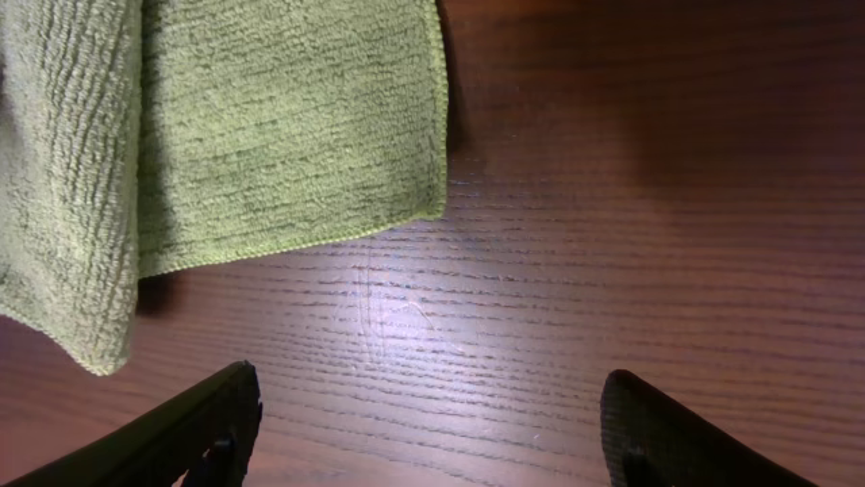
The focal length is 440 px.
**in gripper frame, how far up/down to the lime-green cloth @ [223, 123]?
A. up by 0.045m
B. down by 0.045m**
A

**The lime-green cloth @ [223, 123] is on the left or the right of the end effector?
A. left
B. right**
A

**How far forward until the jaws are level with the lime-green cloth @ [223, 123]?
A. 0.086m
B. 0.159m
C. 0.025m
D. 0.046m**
A

